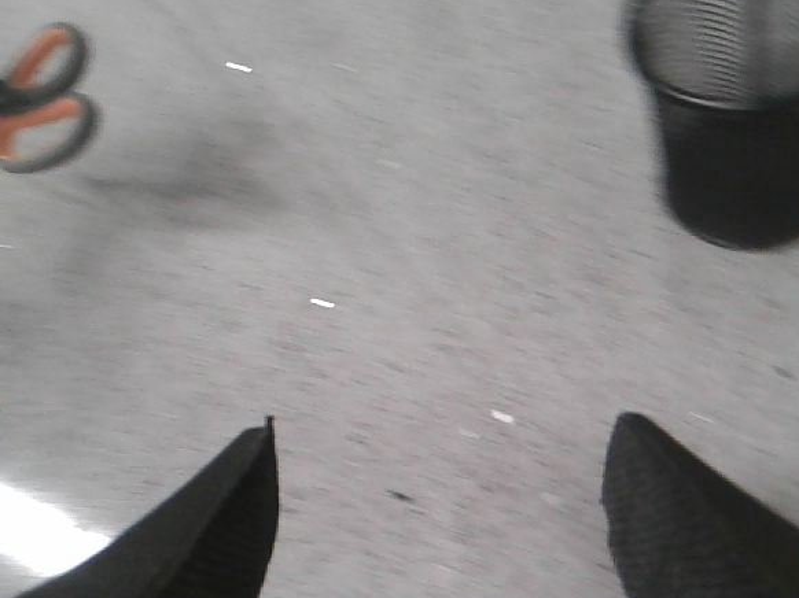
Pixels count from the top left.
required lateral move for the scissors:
left
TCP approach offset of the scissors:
10.6 inches
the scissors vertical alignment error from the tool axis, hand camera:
up by 1.5 inches
